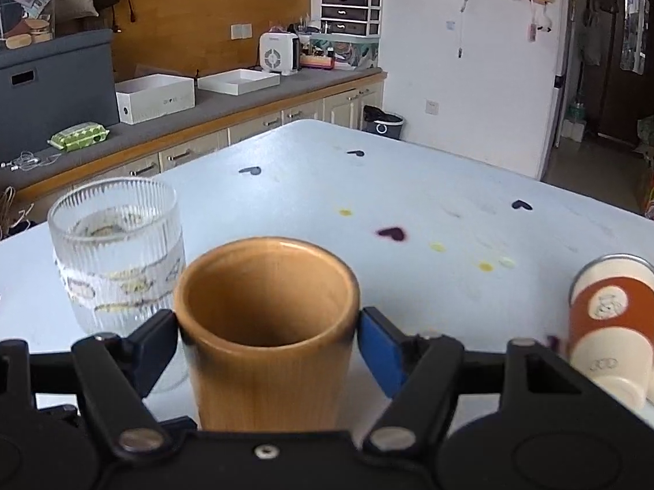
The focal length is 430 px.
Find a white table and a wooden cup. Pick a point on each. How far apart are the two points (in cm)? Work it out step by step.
White table: at (434, 213), depth ≈ 45.4 cm
Wooden cup: at (266, 329), depth ≈ 17.7 cm
Offset across the image ≈ 18.9 cm
Depth offset = 45.4 - 17.7 = 27.7 cm
Total distance = sqrt(offset across the image^2 + depth offset^2) = sqrt(18.9^2 + 27.7^2) = 33.5 cm
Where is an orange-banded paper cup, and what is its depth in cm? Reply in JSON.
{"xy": [613, 318], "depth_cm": 20.0}
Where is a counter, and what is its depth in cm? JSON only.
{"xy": [176, 120], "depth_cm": 152.4}
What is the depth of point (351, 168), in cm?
56.0
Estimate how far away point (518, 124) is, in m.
2.125
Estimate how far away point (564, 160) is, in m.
2.630
